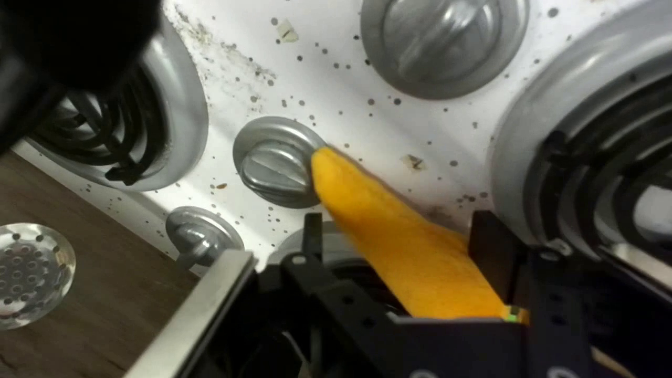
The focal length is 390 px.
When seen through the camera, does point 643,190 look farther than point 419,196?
No

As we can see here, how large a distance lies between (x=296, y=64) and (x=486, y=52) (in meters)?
0.073

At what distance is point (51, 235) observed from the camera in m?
0.180

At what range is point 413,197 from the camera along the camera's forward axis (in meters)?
0.184

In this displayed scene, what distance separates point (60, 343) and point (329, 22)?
235 mm

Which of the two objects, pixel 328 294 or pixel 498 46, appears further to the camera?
pixel 498 46

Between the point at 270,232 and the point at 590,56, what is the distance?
0.581 feet

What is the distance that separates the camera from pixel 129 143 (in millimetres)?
195

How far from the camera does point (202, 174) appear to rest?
0.217 meters

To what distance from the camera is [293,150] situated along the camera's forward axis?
179 millimetres

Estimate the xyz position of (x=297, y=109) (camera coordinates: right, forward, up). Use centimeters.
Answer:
(-1.7, 17.3, 3.6)

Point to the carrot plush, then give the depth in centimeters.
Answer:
(410, 251), 15.8 centimeters

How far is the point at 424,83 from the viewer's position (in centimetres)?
14.2

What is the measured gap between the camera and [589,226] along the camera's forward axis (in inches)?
5.61

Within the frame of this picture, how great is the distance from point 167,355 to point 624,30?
0.496 ft

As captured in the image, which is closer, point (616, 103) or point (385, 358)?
point (385, 358)

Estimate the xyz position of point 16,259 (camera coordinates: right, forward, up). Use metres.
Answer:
(-0.138, 0.168, -0.030)

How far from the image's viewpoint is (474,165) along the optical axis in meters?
0.163
